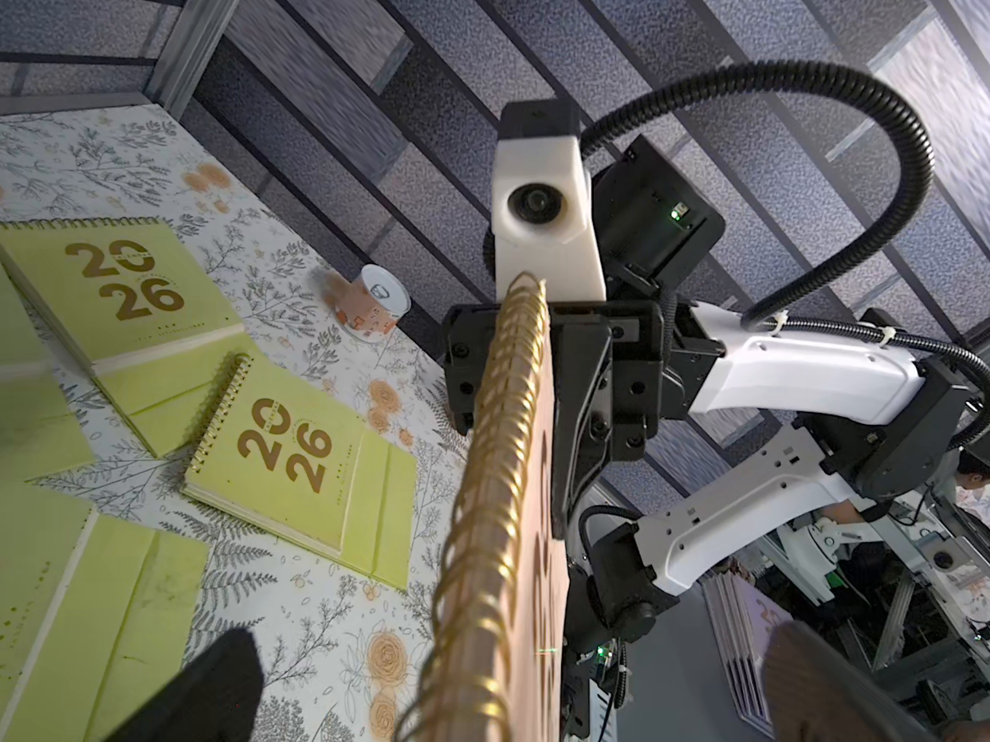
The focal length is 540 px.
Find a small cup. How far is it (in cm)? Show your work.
Pixel: (373, 300)
Edges: (349, 331), (395, 277)
Span in the image = sqrt((395 - 349)**2 + (331 - 277)**2) = 71 px
True span ~ 8.8 cm
Distance = focal length * true span / span in the image = 540 * 8.8 / 71 = 66.9 cm
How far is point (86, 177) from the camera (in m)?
0.53
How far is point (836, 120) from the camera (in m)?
0.66
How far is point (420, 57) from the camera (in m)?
0.69
